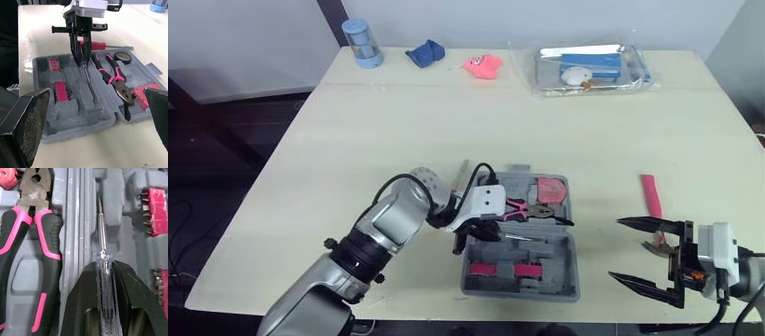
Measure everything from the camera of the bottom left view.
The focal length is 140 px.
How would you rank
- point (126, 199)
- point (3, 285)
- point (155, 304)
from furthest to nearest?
point (126, 199), point (3, 285), point (155, 304)

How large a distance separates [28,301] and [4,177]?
0.354 feet

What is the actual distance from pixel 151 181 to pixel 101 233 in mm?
71

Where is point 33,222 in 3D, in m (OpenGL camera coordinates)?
(-0.045, 0.026, -0.123)

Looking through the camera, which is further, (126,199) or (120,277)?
(126,199)

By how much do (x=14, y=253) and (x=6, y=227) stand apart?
21mm

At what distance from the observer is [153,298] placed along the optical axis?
6.0cm

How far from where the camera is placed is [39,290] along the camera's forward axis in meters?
0.108

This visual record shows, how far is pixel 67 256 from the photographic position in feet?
0.349

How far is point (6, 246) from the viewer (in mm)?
108

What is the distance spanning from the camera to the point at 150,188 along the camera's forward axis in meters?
0.122

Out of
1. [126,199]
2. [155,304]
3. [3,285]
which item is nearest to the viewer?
[155,304]

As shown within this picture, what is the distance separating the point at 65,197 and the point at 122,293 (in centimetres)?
9.3

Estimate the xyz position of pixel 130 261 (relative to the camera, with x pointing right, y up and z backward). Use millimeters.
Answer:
(42, -8, -120)

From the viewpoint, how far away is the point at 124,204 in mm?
121

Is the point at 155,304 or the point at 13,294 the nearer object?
the point at 155,304

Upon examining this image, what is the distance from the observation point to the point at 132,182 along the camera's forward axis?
0.130m

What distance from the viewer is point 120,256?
121 millimetres

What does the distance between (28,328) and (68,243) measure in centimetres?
7.0

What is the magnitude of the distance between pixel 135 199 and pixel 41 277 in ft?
0.361

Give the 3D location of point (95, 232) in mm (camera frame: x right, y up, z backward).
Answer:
(10, 17, -118)

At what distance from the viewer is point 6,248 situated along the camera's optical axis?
0.107 metres

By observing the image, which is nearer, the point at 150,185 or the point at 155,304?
the point at 155,304
